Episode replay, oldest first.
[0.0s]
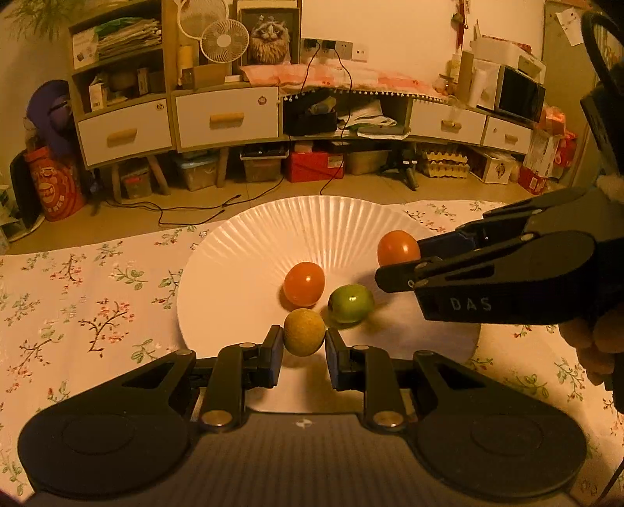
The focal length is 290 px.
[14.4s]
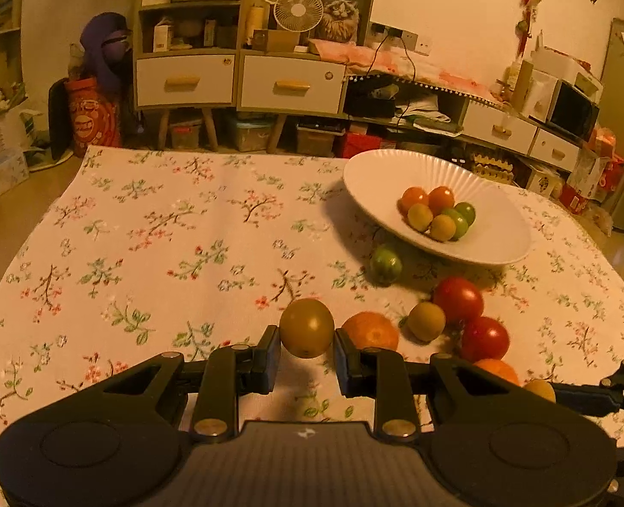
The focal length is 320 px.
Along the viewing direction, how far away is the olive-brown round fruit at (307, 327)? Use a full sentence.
The range from the camera to the olive-brown round fruit at (307, 327) is 139 mm.
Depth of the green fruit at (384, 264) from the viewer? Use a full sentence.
The depth of the green fruit at (384, 264) is 242 mm.
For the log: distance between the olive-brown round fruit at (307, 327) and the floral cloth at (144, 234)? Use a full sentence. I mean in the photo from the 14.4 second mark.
The 3D distance between the olive-brown round fruit at (307, 327) and the floral cloth at (144, 234) comes to 186 mm.
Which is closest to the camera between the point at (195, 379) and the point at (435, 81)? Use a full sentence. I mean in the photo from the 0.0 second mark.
Of the point at (195, 379) and the point at (435, 81), nearest the camera position is the point at (195, 379).
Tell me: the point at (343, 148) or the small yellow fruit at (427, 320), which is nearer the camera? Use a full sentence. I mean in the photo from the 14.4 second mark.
Between the small yellow fruit at (427, 320) and the point at (343, 148), the nearer to the camera turns out to be the small yellow fruit at (427, 320).
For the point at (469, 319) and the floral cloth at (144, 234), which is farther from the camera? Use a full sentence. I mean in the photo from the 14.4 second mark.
Out of the point at (469, 319) and the floral cloth at (144, 234), the one further from the camera is the floral cloth at (144, 234).
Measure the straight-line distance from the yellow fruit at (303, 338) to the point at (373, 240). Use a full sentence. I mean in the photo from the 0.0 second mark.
From the yellow fruit at (303, 338) to the point at (373, 240) it is 140 mm.
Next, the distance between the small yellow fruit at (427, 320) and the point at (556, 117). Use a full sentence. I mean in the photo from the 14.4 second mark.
The segment joining the small yellow fruit at (427, 320) and the point at (556, 117) has a length of 1656 mm.
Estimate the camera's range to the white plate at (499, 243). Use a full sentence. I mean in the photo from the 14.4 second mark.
The white plate at (499, 243) has a depth from the camera of 284 mm.
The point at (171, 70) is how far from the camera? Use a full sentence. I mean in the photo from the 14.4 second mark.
Measured from the camera, the point at (171, 70) is 900 mm away.
